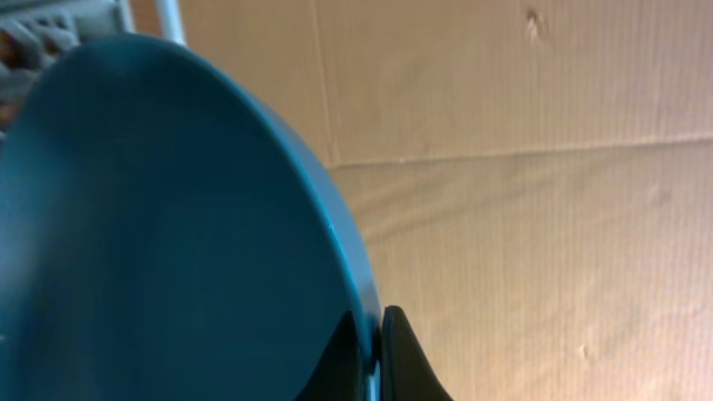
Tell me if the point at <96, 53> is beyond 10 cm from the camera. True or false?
True.
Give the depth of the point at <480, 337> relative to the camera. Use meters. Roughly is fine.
Roughly 0.40 m.
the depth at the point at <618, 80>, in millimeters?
Roughly 320 mm.
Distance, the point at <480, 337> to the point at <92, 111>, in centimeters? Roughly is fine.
Roughly 39 cm.
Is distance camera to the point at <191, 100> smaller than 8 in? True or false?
True.
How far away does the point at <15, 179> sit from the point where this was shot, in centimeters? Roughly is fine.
Roughly 16 cm.
